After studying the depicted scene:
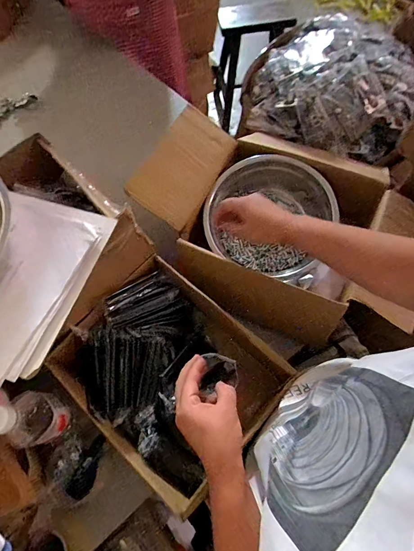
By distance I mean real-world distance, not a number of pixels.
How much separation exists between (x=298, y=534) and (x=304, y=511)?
1.7cm

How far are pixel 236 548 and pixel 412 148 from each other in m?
0.721

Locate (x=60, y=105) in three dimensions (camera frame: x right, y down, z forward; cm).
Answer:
(-41.1, -47.7, 89.7)

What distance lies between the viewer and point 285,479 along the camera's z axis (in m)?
0.299

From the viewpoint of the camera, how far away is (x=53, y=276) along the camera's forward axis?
40.9cm

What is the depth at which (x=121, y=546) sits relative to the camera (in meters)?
0.536

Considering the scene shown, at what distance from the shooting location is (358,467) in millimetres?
263

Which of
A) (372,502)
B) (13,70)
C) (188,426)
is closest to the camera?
(372,502)

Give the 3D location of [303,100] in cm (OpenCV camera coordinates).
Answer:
(22.6, -40.8, 74.7)

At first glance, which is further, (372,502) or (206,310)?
(206,310)

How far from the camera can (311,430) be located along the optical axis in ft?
1.072

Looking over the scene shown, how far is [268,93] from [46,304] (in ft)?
2.353

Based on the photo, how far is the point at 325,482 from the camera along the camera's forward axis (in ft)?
0.900

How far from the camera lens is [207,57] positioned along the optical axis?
1810mm

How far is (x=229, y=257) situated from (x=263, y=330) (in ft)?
0.523

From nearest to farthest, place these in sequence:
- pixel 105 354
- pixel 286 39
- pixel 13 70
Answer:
pixel 105 354, pixel 286 39, pixel 13 70

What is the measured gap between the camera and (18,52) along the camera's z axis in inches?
45.11

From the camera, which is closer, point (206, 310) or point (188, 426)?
point (188, 426)

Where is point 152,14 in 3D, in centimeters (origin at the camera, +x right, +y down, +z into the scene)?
(-18.4, -88.4, 108.5)

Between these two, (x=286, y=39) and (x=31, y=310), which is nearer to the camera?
(x=31, y=310)

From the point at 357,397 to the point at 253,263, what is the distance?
36.8 cm

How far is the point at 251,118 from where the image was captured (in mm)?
785

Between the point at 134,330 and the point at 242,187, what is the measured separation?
40.8 centimetres
